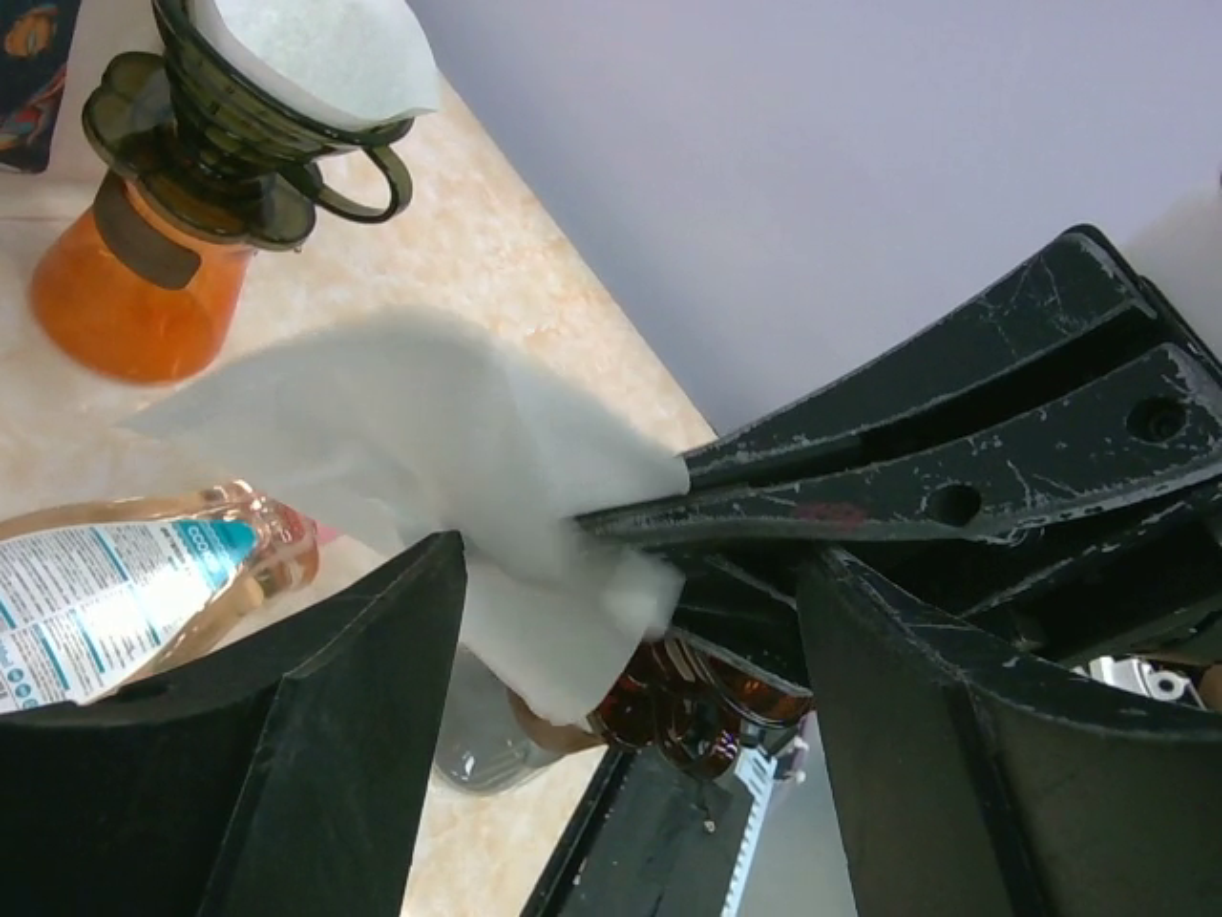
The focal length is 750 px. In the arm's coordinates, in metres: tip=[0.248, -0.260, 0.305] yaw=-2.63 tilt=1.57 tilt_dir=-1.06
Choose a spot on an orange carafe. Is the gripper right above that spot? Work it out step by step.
Orange carafe: pixel (134, 295)
Going straight down, the gripper lands at: (625, 555)
Offset right in the picture ≈ -0.114 m
Offset up in the picture ≈ 0.198 m
Picture right, in the arm's axes = (cos(yaw), sin(yaw)) = (cos(-2.63), sin(-2.63)) = (-0.872, -0.490)
Picture up, in the arm's axes = (-sin(yaw), cos(yaw)) = (0.490, -0.872)
Move = offset right * picture right + offset up * picture up = -0.114 * (-0.872, -0.490) + 0.198 * (0.490, -0.872) = (0.196, -0.117) m
New position = tip + move = (0.248, -0.260) + (0.196, -0.117) = (0.444, -0.377) m
Length of the move = sqrt(0.196^2 + (-0.117)^2) = 0.228 m
Lined up (within 0.02 m)? 0.228 >= 0.02, so no
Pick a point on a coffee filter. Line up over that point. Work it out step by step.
Coffee filter: pixel (350, 65)
Going straight down, the gripper lands at: (625, 555)
Offset right in the picture ≈ -0.084 m
Offset up in the picture ≈ 0.199 m
Picture right, in the arm's axes = (cos(yaw), sin(yaw)) = (cos(-2.63), sin(-2.63)) = (-0.872, -0.490)
Picture up, in the arm's axes = (-sin(yaw), cos(yaw)) = (0.490, -0.872)
Move = offset right * picture right + offset up * picture up = -0.084 * (-0.872, -0.490) + 0.199 * (0.490, -0.872) = (0.171, -0.132) m
New position = tip + move = (0.248, -0.260) + (0.171, -0.132) = (0.419, -0.392) m
Length of the move = sqrt(0.171^2 + (-0.132)^2) = 0.216 m
Already lined up (within 0.02 m)? 0.216 >= 0.02, so no
